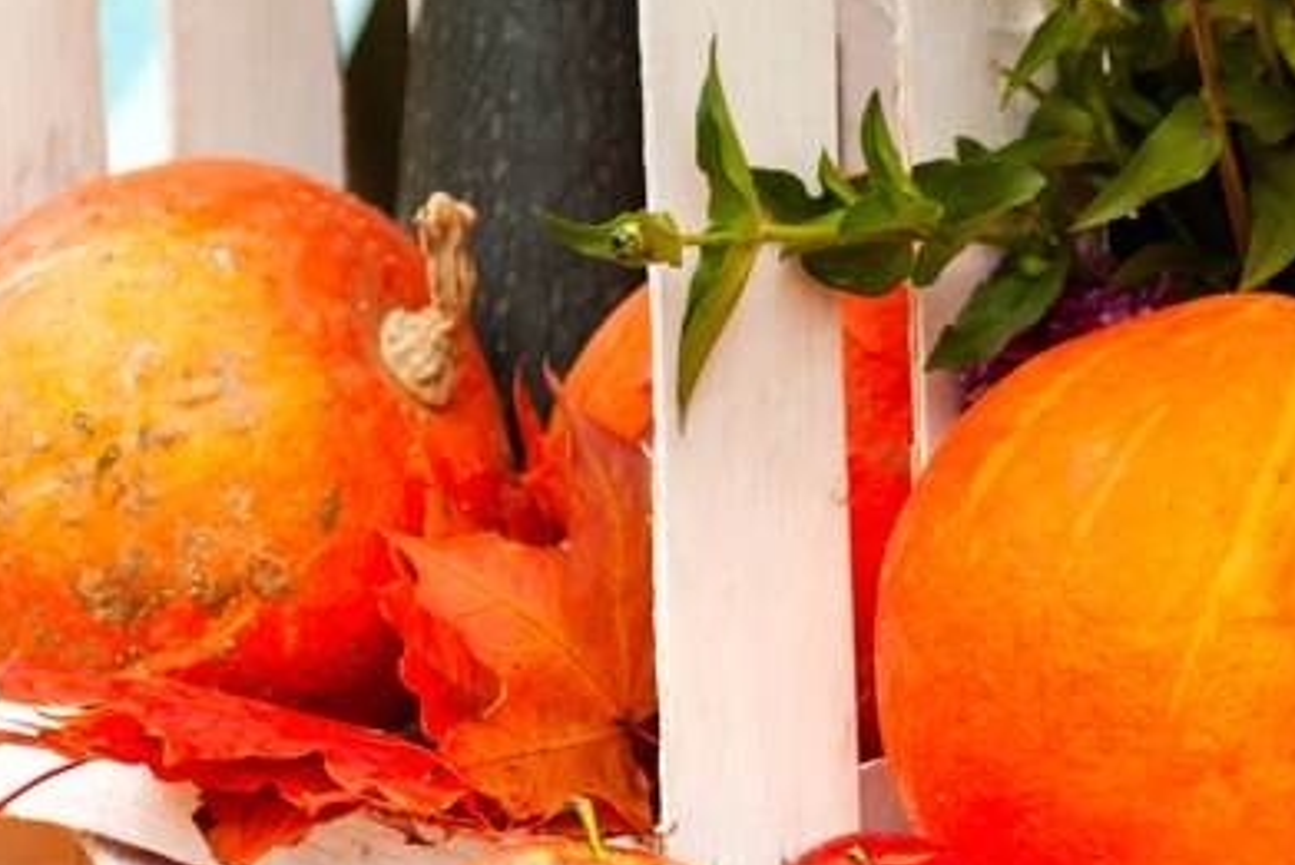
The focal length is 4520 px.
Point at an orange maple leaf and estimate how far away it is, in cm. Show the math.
Pixel: (554, 637)
Endpoints: (544, 816), (564, 405)
Size in the image = √((564 − 544)² + (816 − 405)²) = 411 px
Physical size ≈ 10.3 cm
Depth = focal length × physical size / size in the image = 4520 × 10.3 / 411 = 113.3 cm
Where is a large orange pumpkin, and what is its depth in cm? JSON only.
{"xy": [180, 439], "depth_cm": 118.0}
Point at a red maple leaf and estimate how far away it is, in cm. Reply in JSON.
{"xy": [226, 753], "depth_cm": 110.8}
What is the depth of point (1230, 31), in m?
1.107
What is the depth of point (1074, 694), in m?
1.049
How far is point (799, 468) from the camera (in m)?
1.117
